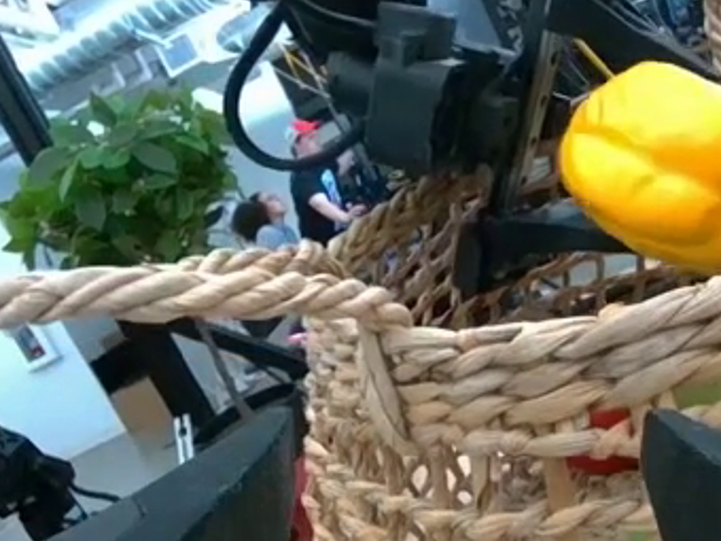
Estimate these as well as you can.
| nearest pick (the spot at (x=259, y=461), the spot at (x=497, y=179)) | The spot at (x=259, y=461) |
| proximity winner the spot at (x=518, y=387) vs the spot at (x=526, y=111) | The spot at (x=518, y=387) |
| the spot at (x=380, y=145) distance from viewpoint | 12.7 in |
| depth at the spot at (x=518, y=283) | 14.8 in |
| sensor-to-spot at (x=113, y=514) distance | 2.8 in |
